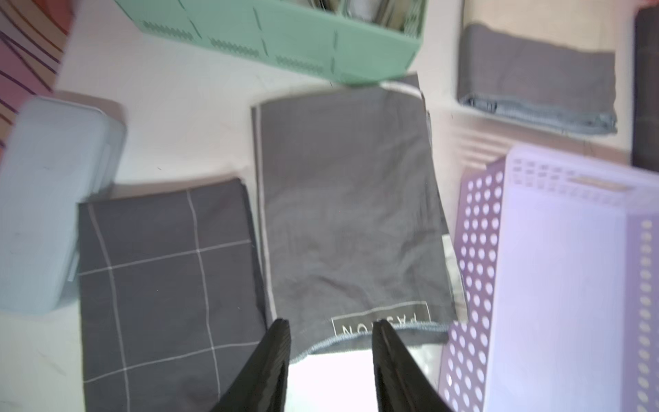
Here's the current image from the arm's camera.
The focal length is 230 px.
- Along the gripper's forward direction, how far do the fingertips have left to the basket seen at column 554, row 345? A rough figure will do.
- I'd say 0.12 m.
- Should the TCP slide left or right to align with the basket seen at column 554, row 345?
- Right, no doubt.
